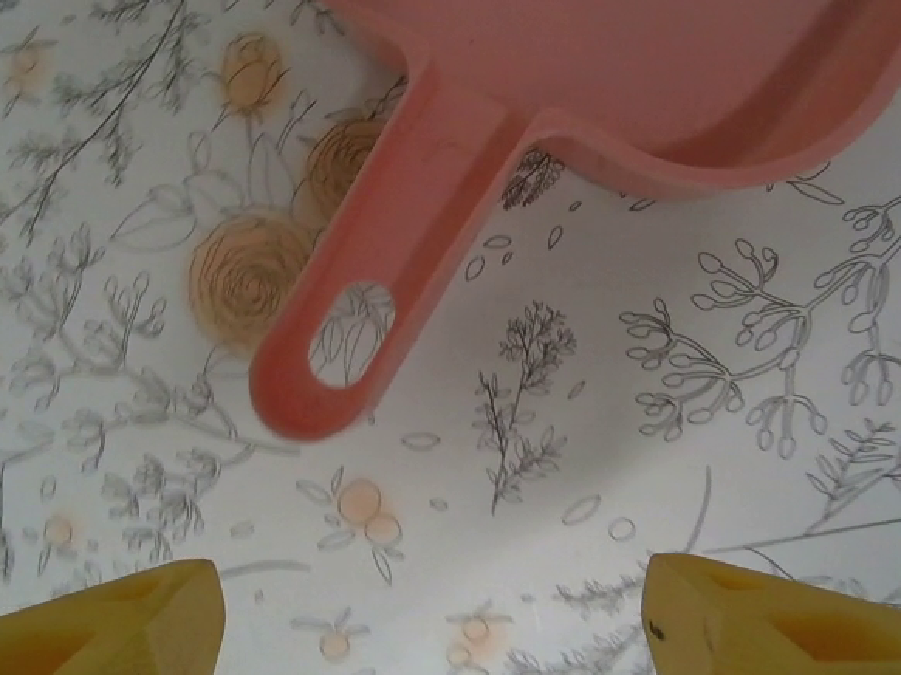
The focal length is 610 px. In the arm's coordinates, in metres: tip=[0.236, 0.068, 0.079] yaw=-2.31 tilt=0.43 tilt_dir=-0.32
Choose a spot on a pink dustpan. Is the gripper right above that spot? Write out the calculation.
Pink dustpan: pixel (671, 92)
Going straight down, the gripper lands at: (476, 478)
Offset right in the image ≈ 0.048 m
Offset up in the image ≈ 0.095 m
Image right, in the arm's axes = (cos(yaw), sin(yaw)) = (cos(-2.31), sin(-2.31)) = (-0.674, -0.739)
Image up, in the arm's axes = (-sin(yaw), cos(yaw)) = (0.739, -0.674)
Move = offset right × image right + offset up × image up = 0.048 × (-0.674, -0.739) + 0.095 × (0.739, -0.674) = (0.038, -0.100) m
Goal = tip + move = (0.236, 0.068) + (0.038, -0.100) = (0.274, -0.032) m
Distance to move = √(0.038² + (-0.100)²) = 0.107 m
Lined up (within 0.02 m)? 0.107 ≥ 0.02, so no
